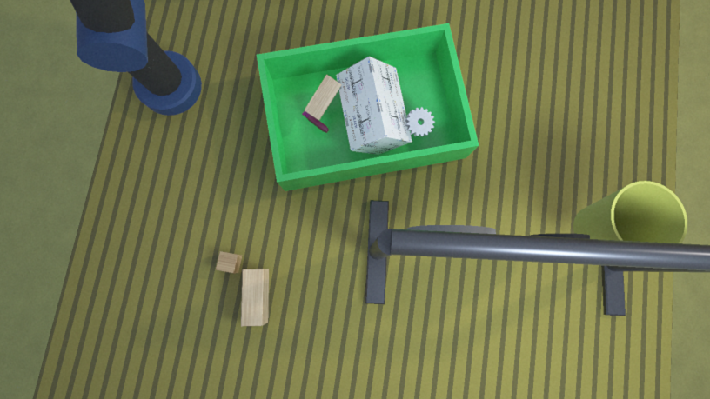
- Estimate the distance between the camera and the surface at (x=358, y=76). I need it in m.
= 0.65
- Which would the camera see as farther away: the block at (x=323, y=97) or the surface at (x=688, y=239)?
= surface at (x=688, y=239)
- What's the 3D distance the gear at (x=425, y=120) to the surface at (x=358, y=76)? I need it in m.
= 0.12
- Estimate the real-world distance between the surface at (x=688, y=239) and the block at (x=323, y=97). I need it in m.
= 1.41
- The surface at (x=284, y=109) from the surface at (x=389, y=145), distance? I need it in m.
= 0.19
